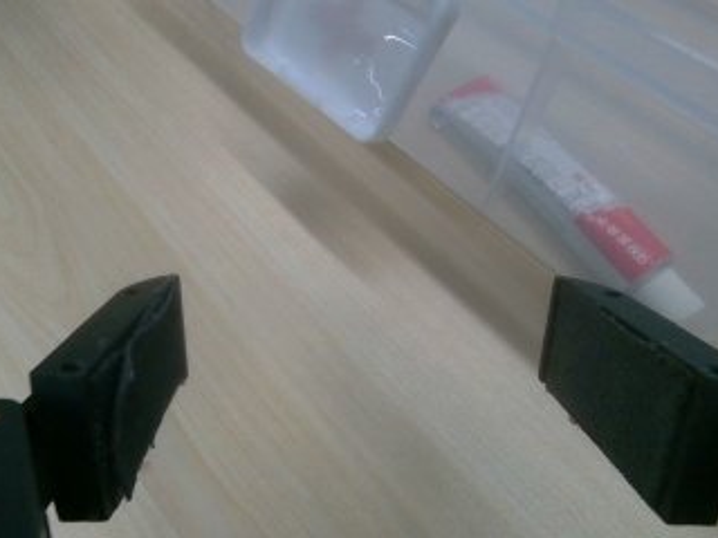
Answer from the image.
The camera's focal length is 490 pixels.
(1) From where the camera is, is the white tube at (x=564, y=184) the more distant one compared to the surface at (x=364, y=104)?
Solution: Yes
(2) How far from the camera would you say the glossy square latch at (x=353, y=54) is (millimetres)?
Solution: About 158 mm
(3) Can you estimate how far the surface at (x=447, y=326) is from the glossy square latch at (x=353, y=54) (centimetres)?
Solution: About 10.1 cm
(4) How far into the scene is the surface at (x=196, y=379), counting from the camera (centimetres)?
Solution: About 17.6 cm
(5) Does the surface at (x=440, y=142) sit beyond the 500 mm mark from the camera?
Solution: No
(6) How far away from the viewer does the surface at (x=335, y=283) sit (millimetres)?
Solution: About 192 mm
